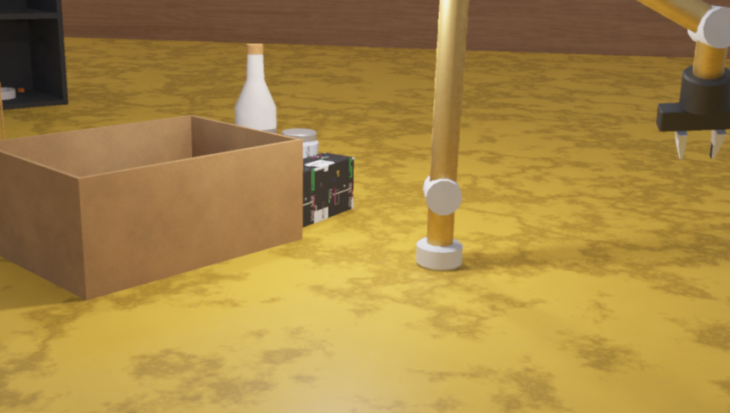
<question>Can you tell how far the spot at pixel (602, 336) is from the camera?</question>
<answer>3.7 feet</answer>
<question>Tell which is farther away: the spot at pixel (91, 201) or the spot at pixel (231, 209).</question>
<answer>the spot at pixel (231, 209)</answer>
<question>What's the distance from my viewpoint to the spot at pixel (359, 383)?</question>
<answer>3.2 feet</answer>
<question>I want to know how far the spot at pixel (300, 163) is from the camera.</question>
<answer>4.7 feet</answer>
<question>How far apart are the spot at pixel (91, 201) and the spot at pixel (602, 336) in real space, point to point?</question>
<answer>2.3 feet</answer>
